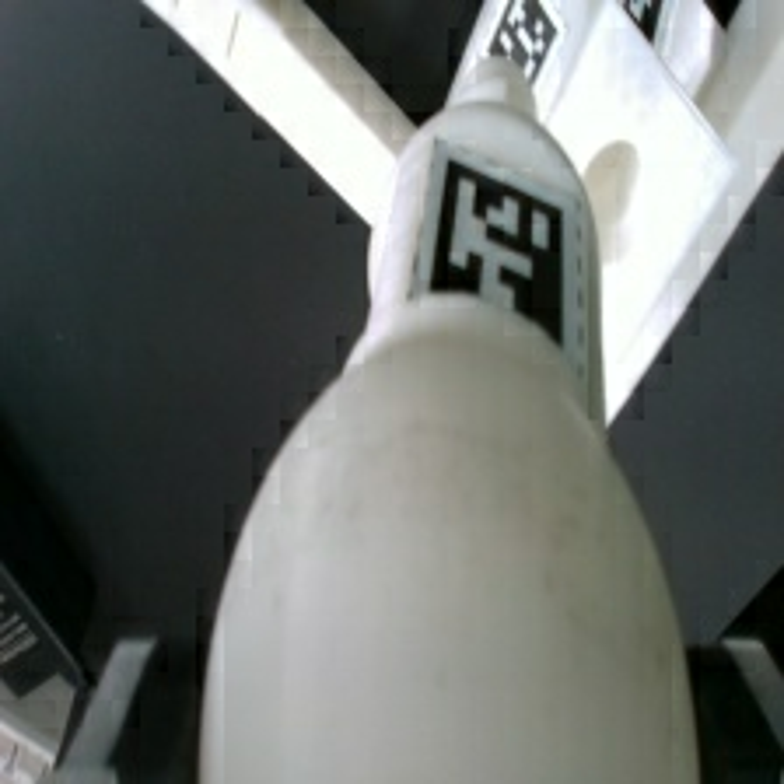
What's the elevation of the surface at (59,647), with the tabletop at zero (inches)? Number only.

1.2

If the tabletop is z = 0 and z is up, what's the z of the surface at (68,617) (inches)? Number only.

0.8

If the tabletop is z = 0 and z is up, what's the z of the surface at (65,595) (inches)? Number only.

0.6

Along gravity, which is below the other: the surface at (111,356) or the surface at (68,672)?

surface at (111,356)

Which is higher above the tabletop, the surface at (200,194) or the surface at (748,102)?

surface at (748,102)

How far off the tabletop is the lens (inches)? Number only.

9.3

